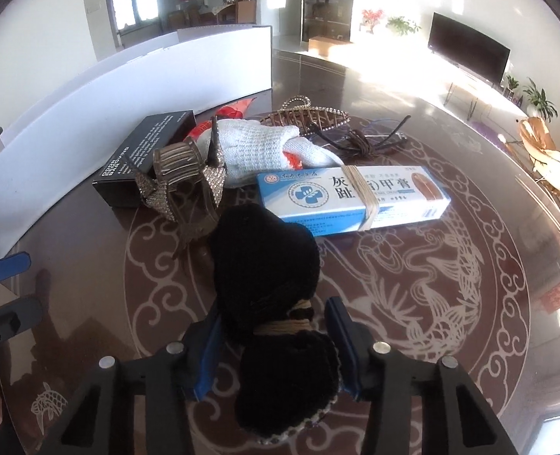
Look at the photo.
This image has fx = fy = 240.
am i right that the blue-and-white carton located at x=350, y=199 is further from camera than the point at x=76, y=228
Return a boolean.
false

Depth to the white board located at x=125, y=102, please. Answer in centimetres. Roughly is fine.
The white board located at x=125, y=102 sits about 19 centimetres away.

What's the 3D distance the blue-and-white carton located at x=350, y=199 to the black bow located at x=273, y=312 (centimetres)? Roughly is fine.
It comes to 8 centimetres.

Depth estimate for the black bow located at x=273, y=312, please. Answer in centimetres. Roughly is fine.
Somewhere near 9 centimetres.

